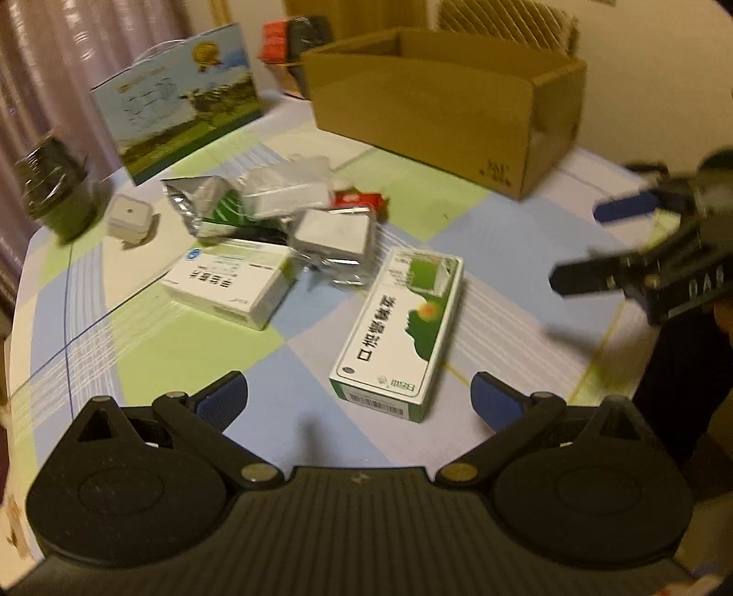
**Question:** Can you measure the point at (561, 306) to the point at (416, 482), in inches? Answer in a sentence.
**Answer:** The actual distance between the point at (561, 306) and the point at (416, 482) is close to 9 inches.

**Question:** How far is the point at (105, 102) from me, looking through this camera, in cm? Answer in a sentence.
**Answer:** From where the picture was taken, the point at (105, 102) is about 36 centimeters away.

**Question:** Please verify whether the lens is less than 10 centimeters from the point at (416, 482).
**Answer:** Yes

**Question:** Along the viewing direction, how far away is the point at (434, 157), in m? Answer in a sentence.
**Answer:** The point at (434, 157) lies at roughly 0.37 meters from the camera.

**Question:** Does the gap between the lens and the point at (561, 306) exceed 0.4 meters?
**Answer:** No

